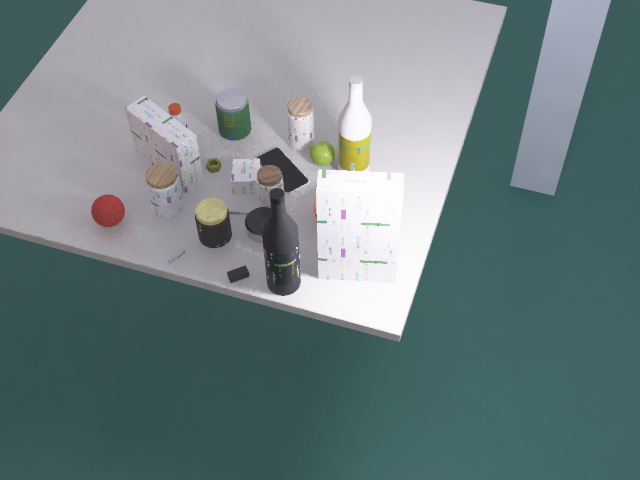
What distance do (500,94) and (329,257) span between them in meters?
1.973

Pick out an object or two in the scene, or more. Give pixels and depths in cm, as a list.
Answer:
- box (244, 176): 215.5 cm
- bottle (354, 130): 205.4 cm

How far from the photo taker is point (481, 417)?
279.8 cm

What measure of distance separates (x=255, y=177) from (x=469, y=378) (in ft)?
3.712

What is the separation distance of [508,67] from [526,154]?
69.8 centimetres

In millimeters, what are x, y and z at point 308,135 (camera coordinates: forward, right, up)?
(2231, -28, 258)

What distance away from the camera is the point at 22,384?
9.490 feet

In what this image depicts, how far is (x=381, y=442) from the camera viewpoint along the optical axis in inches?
108.33

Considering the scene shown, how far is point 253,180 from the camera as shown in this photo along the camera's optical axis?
2.146m

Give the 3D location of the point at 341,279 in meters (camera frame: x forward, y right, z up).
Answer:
(2.021, 0.048, -0.088)

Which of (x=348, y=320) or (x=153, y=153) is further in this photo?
(x=153, y=153)

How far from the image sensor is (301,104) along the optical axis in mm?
2188

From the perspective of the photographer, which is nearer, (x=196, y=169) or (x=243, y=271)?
(x=243, y=271)

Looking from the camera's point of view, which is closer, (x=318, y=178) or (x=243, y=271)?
(x=318, y=178)

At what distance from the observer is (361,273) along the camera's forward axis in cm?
199.7

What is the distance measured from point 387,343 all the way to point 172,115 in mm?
1166

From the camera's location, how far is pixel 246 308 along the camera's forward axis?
306.0 centimetres

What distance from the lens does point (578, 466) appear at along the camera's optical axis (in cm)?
269.5
